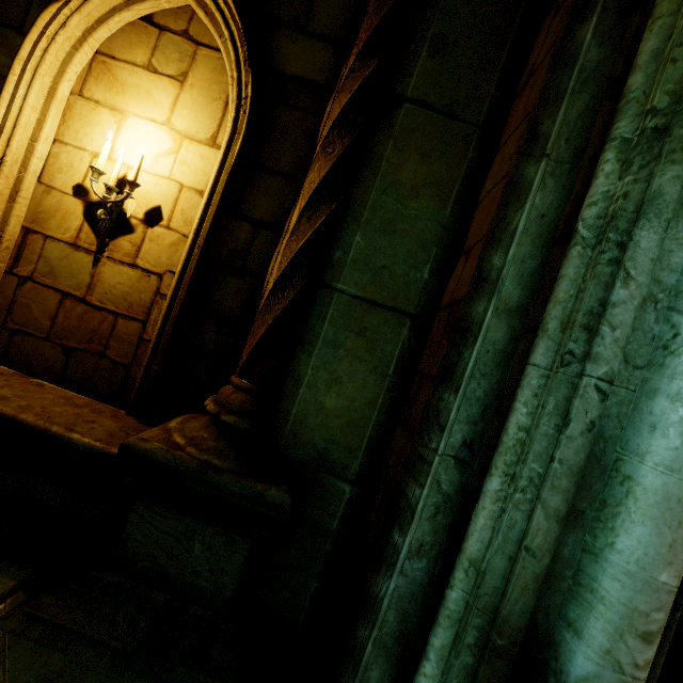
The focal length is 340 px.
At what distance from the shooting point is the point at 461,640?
3.23ft

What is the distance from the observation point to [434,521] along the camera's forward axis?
55.2 inches

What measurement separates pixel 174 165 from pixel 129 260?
0.98 metres

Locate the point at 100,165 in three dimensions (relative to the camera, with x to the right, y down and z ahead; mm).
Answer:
(-2144, -1564, 3043)

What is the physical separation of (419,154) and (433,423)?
6.19 ft

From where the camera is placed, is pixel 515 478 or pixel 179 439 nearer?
pixel 515 478

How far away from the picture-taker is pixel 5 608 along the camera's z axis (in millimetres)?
2016

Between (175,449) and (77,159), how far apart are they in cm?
296

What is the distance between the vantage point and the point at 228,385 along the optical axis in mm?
2680

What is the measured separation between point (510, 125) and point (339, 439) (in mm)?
2256

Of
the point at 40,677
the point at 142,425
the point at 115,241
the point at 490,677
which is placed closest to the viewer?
the point at 490,677

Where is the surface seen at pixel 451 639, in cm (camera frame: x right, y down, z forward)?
(33, 90, 103)

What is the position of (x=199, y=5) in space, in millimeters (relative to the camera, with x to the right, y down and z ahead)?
(-1301, -3066, 3119)

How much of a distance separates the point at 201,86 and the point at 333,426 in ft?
10.9

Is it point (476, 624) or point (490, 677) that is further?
point (476, 624)

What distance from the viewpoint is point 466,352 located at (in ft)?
4.73

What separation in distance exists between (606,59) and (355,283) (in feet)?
5.15

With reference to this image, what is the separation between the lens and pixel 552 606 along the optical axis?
0.88 m

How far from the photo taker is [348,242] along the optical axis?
236 centimetres

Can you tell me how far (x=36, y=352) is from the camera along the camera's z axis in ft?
10.5

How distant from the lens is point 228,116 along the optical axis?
10.2 ft

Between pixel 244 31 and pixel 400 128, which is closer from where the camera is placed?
pixel 400 128

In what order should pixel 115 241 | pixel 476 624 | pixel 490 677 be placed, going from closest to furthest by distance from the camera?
1. pixel 490 677
2. pixel 476 624
3. pixel 115 241
